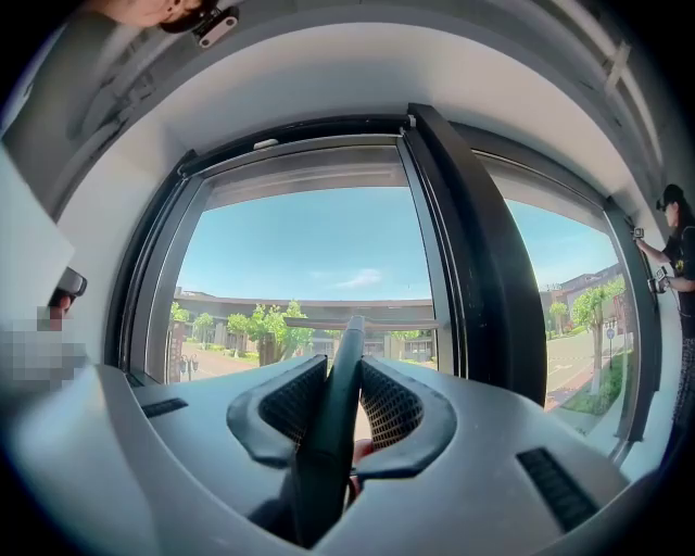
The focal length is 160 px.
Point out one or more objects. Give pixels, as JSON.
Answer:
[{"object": "blade", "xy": [357, 323]}, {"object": "dark handle", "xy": [331, 436]}]

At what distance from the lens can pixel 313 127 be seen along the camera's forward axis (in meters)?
0.356

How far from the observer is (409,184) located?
1.190 feet

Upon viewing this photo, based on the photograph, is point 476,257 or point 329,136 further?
point 329,136

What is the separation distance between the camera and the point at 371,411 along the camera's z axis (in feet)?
0.276

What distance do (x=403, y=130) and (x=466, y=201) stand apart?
1.001 feet

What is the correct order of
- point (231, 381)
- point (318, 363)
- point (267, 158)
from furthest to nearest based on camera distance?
point (267, 158), point (318, 363), point (231, 381)

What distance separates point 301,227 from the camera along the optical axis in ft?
1.232

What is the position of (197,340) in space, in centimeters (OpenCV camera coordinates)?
(-37.2, 16.4, 31.4)

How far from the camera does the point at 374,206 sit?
37.1 centimetres

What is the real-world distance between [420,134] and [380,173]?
0.504 ft

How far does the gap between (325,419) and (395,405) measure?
37 millimetres

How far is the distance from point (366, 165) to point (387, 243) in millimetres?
273

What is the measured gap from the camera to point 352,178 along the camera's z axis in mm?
415

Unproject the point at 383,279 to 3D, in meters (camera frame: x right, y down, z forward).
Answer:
(0.074, 0.009, 0.310)

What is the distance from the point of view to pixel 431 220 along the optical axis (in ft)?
0.887

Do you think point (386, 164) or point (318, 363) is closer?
point (318, 363)

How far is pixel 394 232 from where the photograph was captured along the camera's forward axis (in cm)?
34.0
